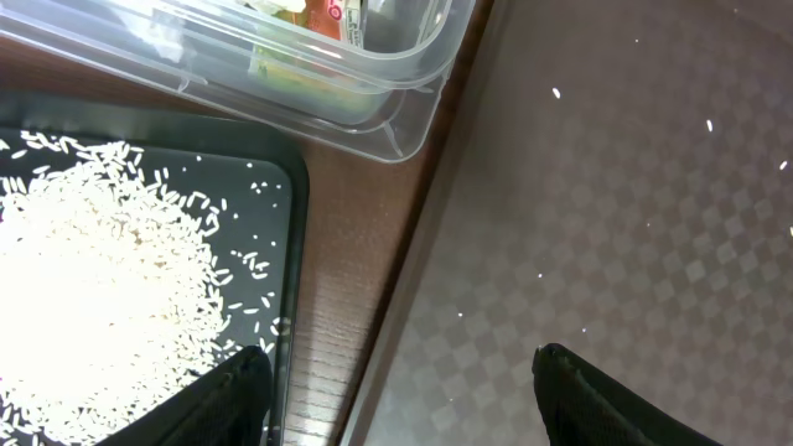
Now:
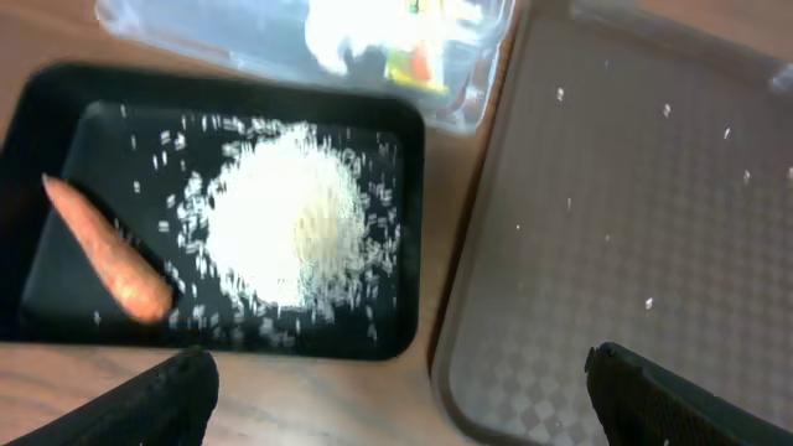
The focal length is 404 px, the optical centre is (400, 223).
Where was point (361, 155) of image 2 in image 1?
[219, 203]
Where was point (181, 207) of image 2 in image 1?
out of view
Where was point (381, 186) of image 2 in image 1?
[251, 256]
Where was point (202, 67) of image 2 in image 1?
out of view
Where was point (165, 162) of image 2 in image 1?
out of view
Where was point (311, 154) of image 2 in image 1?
[133, 199]
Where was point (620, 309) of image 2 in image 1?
hidden
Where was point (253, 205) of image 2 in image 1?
[32, 290]
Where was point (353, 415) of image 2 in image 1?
out of view
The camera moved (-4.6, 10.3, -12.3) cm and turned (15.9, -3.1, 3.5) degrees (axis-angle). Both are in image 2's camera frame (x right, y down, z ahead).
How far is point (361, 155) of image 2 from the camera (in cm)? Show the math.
Same point in image 1: (219, 203)
Lens distortion: small
Corrected for the turn = (219, 203) rotated by (-15.9, 3.1, -3.5) degrees = (243, 327)
Disparity in y = 327 - 155 = 172 px
Pixels from centre = 327 - 223 = 104 px
Depth = (focal length * move down - pixels from centre * move ahead) / disparity = (404 * 10.3 - 104 * (-12.3)) / 172 = (4161.2 - (-1279.2)) / 172 = 5440.4 / 172 = 31.6 cm
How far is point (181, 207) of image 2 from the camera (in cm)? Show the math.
Same point in image 1: out of view, so can't triangulate
Estimated depth ~ 29.0 cm
